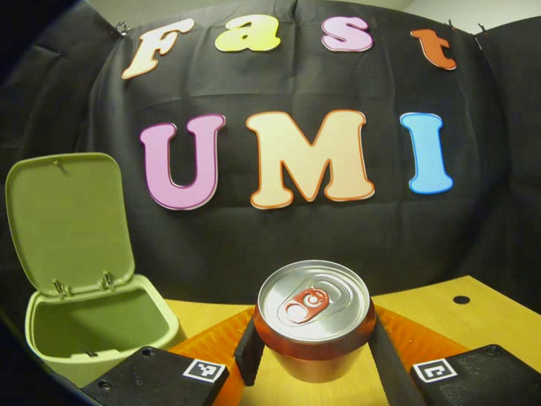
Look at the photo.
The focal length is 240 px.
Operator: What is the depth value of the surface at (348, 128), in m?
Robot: The camera sees the surface at (348, 128) at a depth of 0.589 m.
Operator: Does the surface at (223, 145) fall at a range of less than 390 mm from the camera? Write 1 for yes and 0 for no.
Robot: 0
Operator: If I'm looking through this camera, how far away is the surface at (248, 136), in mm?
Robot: The distance from the camera to the surface at (248, 136) is 616 mm.
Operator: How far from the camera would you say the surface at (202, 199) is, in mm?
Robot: The camera sees the surface at (202, 199) at a depth of 637 mm.
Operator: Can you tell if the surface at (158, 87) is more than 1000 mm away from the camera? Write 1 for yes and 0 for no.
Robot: 0
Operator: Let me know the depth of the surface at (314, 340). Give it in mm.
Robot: The estimated depth of the surface at (314, 340) from the camera is 89 mm.
